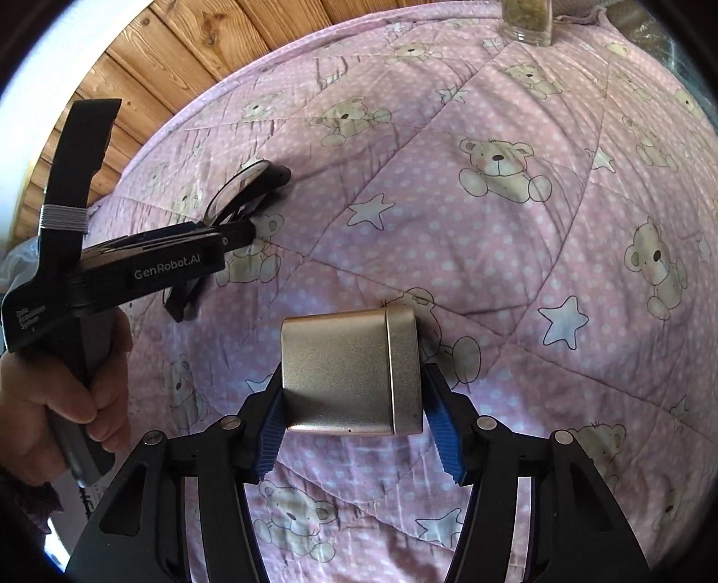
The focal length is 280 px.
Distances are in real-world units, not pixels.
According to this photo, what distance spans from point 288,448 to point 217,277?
12.9 cm

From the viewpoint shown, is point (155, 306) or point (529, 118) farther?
point (155, 306)

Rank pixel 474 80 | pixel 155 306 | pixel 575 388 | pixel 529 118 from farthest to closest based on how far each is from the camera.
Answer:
pixel 155 306, pixel 474 80, pixel 529 118, pixel 575 388

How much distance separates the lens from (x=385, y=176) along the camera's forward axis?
0.533 ft

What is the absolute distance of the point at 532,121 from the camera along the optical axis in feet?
0.459

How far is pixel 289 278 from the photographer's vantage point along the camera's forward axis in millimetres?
165

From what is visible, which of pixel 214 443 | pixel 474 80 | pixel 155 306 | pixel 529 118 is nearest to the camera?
pixel 214 443

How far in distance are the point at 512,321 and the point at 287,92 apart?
0.300 m

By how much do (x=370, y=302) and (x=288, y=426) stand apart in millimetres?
75

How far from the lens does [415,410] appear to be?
8.9 cm

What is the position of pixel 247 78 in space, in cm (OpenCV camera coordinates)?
(-15.2, -30.7, 27.6)

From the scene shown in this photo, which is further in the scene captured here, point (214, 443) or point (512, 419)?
point (512, 419)

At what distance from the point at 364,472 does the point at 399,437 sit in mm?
27

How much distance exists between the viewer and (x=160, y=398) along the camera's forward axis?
0.180 metres

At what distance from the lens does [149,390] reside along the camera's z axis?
0.188 m

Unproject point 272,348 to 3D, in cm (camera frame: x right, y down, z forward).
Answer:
(-4.9, 3.0, 15.7)

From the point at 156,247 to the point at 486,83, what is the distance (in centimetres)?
26.1

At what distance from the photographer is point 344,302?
150 millimetres

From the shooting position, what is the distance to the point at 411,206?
0.151 metres

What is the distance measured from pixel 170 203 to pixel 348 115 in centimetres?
21.1

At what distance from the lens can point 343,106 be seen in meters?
0.196

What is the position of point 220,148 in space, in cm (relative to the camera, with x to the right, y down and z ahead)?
(-14.5, -15.9, 23.9)

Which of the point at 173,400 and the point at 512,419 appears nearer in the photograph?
the point at 512,419
